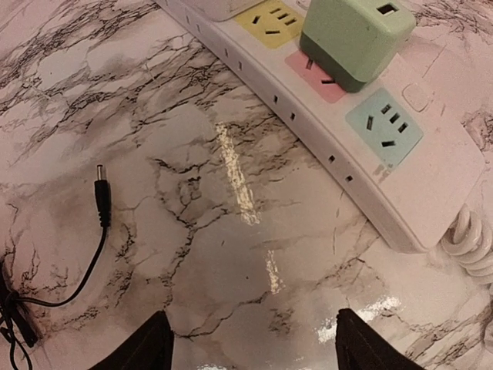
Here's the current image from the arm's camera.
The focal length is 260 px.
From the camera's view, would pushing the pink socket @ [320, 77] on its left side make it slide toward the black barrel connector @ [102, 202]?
No
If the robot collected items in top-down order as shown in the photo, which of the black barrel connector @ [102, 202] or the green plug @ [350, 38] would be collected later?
The black barrel connector
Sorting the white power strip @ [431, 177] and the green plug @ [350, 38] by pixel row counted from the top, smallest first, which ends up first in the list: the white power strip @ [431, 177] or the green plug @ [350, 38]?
The green plug
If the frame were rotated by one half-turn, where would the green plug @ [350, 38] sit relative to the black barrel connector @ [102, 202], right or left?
Left
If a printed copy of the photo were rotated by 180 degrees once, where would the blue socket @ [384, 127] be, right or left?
Left
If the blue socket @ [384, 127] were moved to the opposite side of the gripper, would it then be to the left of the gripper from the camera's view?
Yes
